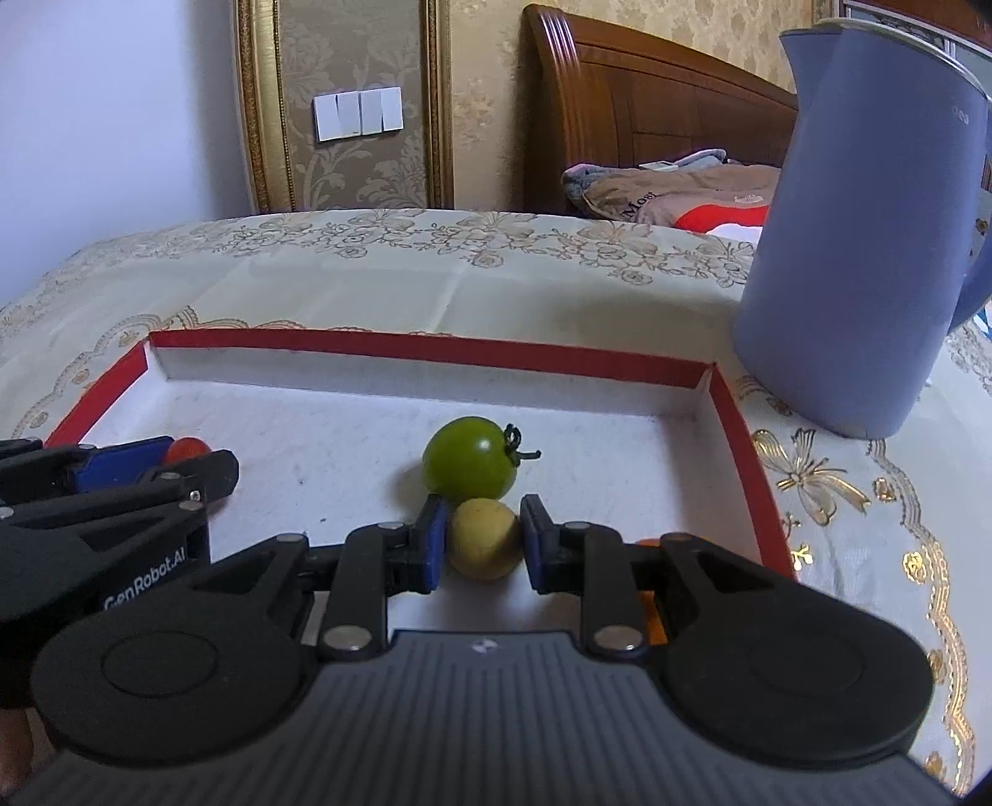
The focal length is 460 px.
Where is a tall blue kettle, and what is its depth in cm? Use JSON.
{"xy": [859, 281], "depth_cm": 17.8}
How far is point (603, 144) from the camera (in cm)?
99.7
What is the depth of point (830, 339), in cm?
20.1
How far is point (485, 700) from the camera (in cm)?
4.6
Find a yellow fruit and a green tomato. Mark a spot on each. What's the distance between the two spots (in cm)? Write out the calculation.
Yellow fruit: pixel (483, 535), depth: about 12.8 cm
Green tomato: pixel (473, 457), depth: about 16.0 cm
Offset in the image plane: about 1.9 cm
Depth offset = 16.0 - 12.8 = 3.2 cm
Straight-line distance = sqrt(offset in the image plane^2 + depth offset^2) = sqrt(1.9^2 + 3.2^2) = 3.7 cm
